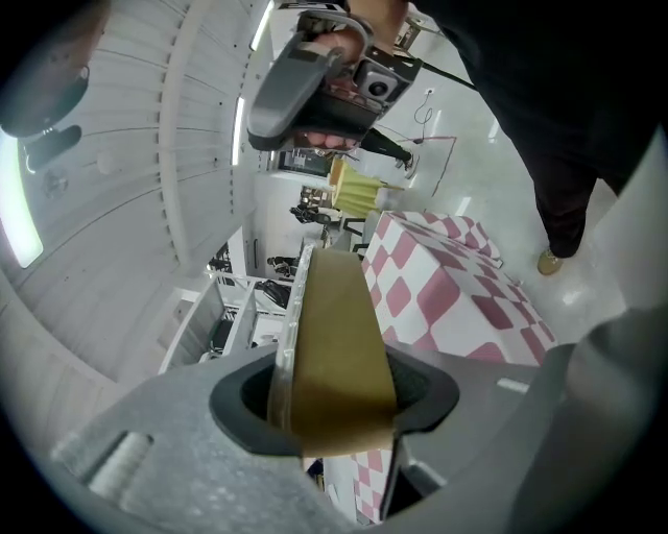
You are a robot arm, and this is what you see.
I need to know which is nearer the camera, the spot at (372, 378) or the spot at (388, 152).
The spot at (372, 378), it seems.

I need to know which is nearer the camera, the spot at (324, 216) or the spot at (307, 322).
The spot at (307, 322), it seems.

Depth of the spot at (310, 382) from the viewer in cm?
7.1 cm or so.

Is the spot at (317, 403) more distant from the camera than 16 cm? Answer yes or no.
no

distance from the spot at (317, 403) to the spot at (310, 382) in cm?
Roughly 1.1 cm in a straight line.

